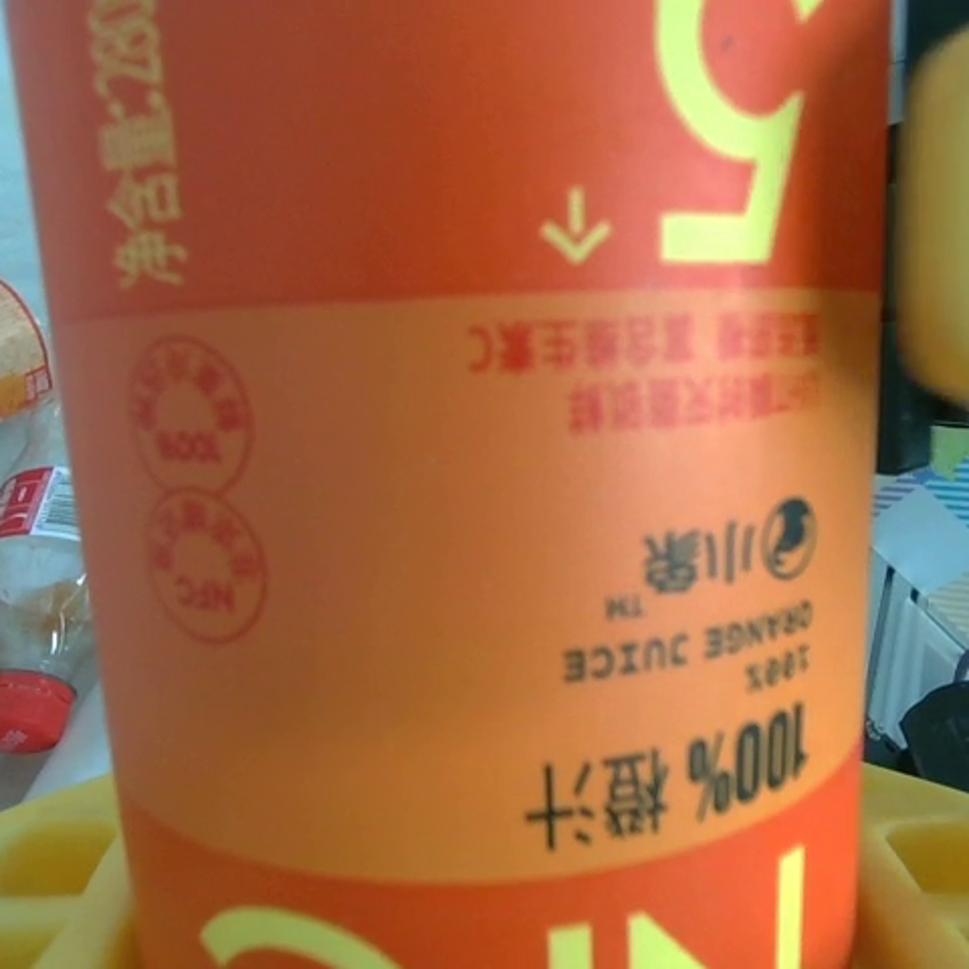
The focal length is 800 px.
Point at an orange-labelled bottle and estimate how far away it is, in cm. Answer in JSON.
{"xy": [465, 311], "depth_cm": 4.3}
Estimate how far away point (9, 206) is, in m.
0.432
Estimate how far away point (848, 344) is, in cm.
5.2
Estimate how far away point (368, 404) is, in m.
0.044
